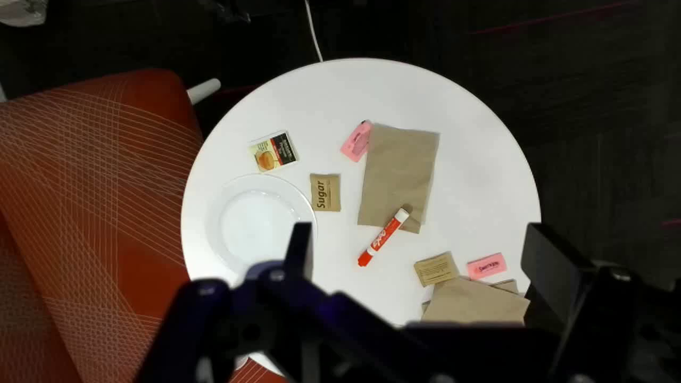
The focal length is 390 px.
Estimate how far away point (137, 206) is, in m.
0.91
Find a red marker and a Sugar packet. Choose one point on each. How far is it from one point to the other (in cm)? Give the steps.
Red marker: at (383, 236), depth: about 63.8 cm
Sugar packet: at (325, 192), depth: about 63.3 cm
Difference across the image: about 11.8 cm
Depth difference = 63.8 - 63.3 = 0.5 cm
Distance = sqrt(difference across the image^2 + depth difference^2) = sqrt(11.8^2 + 0.5^2) = 11.8 cm
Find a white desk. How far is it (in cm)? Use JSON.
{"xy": [479, 175], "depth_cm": 62.4}
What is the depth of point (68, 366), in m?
1.03
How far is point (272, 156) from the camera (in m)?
0.62
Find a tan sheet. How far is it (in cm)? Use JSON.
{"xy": [399, 170], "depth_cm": 62.1}
